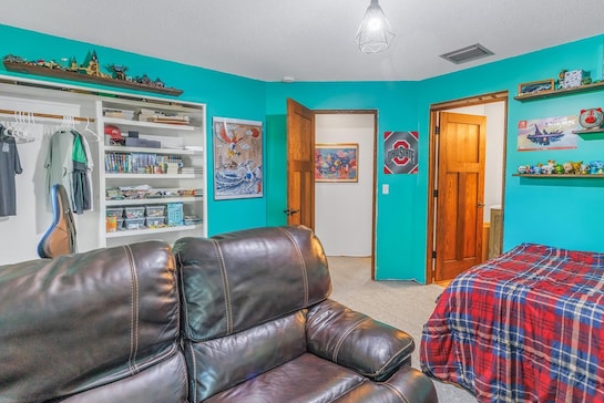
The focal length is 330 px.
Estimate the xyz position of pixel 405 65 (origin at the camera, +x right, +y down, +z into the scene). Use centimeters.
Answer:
(104, -136, 323)

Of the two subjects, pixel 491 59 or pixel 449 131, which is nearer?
pixel 491 59

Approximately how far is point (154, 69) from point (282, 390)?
301 cm

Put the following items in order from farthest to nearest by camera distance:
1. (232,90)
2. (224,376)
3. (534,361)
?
(232,90) > (534,361) > (224,376)

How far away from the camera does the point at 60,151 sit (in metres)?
2.68

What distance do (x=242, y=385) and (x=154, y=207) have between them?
7.09 feet

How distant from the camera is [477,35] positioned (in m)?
2.49

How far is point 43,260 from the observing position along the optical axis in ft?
4.25

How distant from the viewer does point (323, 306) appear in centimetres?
181

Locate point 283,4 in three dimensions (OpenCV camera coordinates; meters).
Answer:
(-0.12, -1.25, 2.08)

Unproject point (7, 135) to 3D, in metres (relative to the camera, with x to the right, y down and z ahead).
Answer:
(-2.15, -0.49, 2.52)

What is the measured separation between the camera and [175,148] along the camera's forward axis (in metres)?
3.20

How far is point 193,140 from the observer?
3368mm

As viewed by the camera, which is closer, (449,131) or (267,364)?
(267,364)

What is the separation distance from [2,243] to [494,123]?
215 inches

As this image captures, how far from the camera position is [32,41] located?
8.57ft

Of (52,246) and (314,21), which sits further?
(314,21)

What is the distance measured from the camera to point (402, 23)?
230cm

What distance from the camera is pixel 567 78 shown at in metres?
2.54

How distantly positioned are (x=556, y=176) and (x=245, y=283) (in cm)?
268

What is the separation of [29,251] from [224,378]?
232 centimetres

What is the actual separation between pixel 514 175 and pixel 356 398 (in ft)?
8.60

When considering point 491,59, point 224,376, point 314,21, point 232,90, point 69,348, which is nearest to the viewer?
point 69,348
